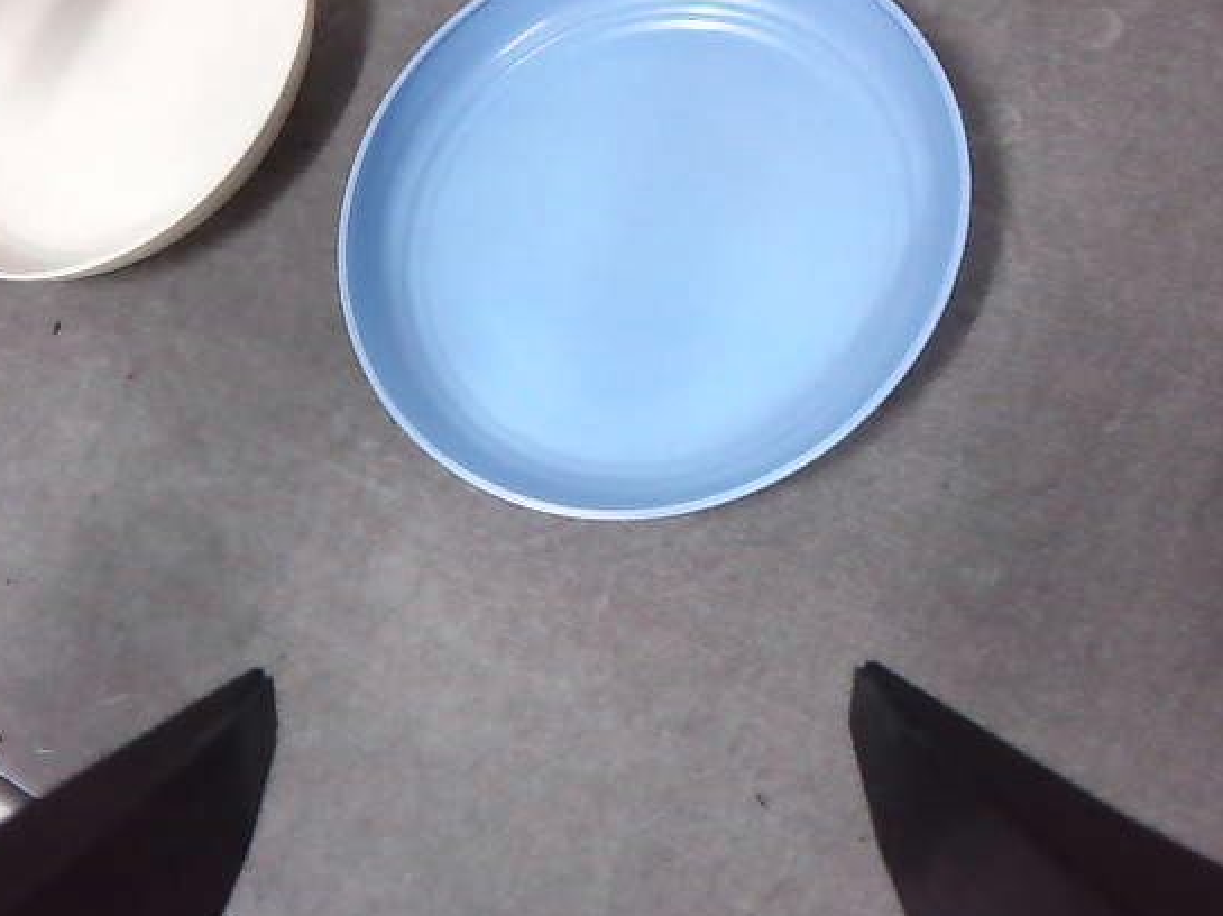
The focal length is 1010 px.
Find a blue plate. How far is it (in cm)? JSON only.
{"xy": [654, 212], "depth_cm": 34.0}
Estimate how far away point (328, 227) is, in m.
0.38
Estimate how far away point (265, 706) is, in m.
0.12
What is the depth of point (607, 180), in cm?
34.7
